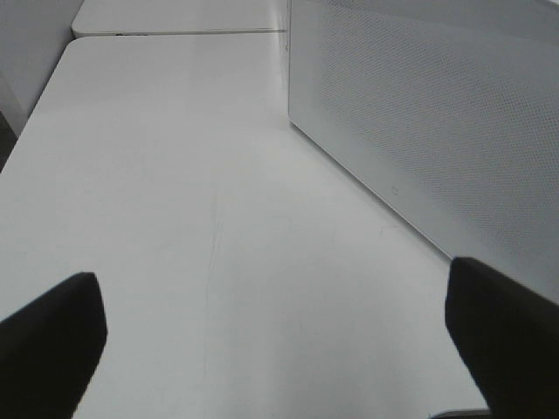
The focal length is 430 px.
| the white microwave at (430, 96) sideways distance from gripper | 0.12 meters to the right |
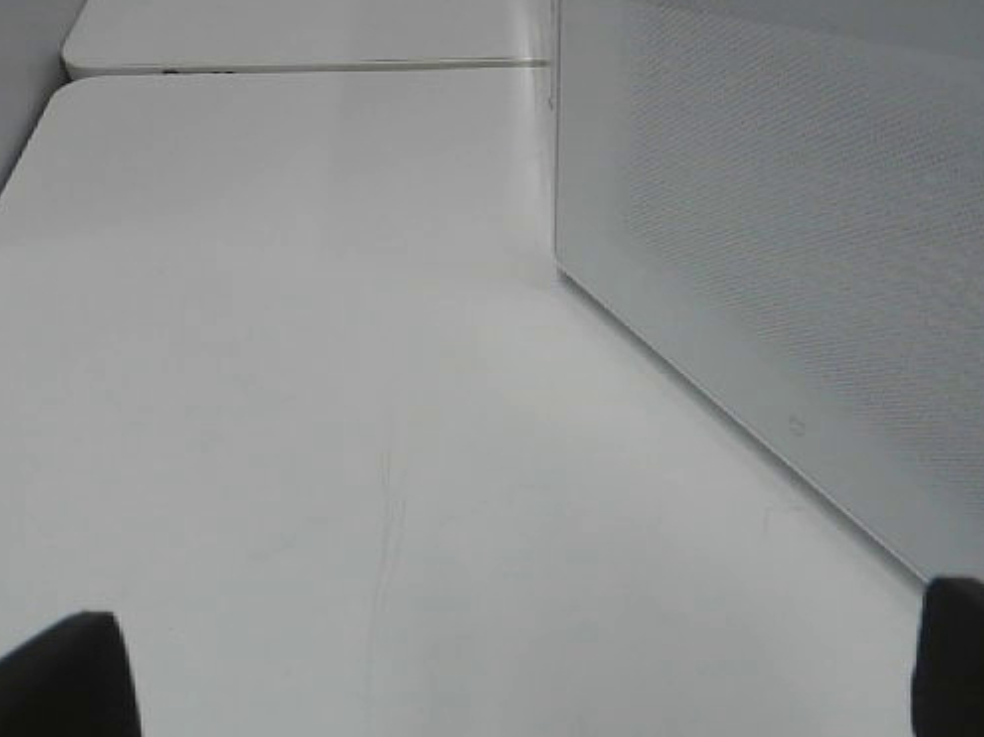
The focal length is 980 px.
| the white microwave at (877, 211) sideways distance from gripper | 0.12 meters to the right |
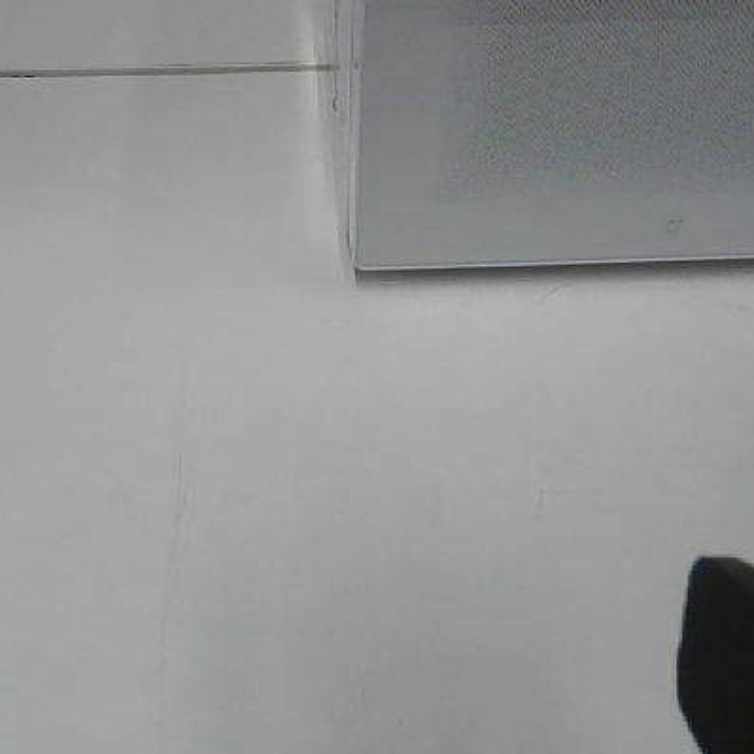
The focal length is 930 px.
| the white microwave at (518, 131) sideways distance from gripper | 0.11 meters to the right |
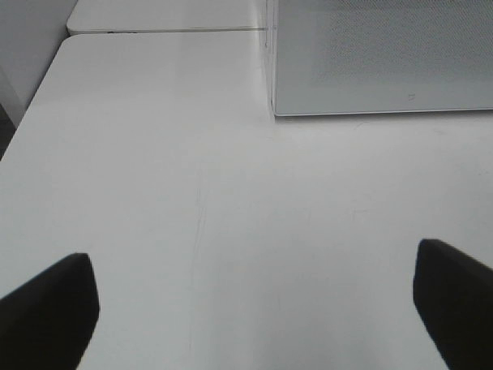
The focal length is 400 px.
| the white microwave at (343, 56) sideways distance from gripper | 0.10 meters to the right |
